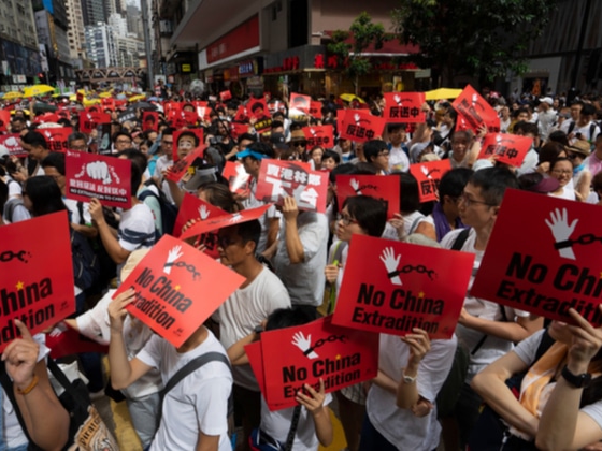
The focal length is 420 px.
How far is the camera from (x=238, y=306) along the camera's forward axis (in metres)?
2.38

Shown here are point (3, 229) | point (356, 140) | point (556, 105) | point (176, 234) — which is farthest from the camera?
point (556, 105)

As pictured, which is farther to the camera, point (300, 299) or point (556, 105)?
point (556, 105)

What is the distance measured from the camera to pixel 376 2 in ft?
80.9

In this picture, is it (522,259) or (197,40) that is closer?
(522,259)

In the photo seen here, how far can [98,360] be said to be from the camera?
352cm

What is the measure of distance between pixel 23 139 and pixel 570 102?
53.8 feet

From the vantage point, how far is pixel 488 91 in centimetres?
2008

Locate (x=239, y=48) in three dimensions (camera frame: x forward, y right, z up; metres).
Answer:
(35.79, -5.29, 15.00)

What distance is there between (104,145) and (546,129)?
1035cm

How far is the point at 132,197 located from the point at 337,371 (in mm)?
2409

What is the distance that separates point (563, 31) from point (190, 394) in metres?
33.3

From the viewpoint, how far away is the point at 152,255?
1.87m

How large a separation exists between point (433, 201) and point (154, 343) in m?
3.64

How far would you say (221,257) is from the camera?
232 cm

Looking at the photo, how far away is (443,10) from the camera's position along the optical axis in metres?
15.6

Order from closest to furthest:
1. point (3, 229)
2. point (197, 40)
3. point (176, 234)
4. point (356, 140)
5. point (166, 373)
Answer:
point (3, 229) → point (166, 373) → point (176, 234) → point (356, 140) → point (197, 40)

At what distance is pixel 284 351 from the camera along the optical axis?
1843 mm

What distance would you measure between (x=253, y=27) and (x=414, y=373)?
34152 mm

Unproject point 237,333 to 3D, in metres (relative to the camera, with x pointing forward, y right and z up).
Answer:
(2.41, -0.37, -0.62)

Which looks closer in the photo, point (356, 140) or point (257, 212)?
point (257, 212)

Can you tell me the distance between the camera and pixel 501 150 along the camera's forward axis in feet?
17.0

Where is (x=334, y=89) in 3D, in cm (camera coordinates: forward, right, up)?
(2327, 181, 742)
